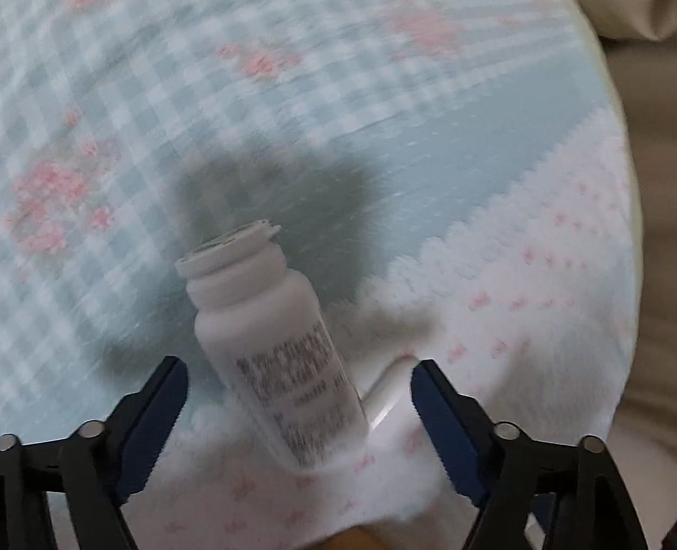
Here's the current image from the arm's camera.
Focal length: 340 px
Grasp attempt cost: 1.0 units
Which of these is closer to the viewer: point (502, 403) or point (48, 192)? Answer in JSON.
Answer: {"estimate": "point (48, 192)"}
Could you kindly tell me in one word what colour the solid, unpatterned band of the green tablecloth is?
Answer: Blue
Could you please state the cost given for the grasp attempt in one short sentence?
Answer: The grasp attempt cost is 1.0 units.
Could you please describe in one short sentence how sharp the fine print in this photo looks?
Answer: The fine print is blurry and can't be read clearly.
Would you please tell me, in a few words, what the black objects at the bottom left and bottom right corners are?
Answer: The gripper's two fingers
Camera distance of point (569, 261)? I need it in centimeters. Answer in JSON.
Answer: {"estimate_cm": 25}
